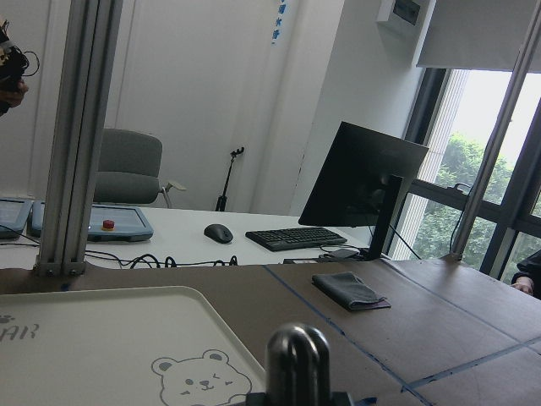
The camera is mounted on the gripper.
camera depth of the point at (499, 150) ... 126cm.
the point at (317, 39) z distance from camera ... 251cm.
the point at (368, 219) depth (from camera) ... 133cm.
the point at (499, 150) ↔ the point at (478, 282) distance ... 43cm.
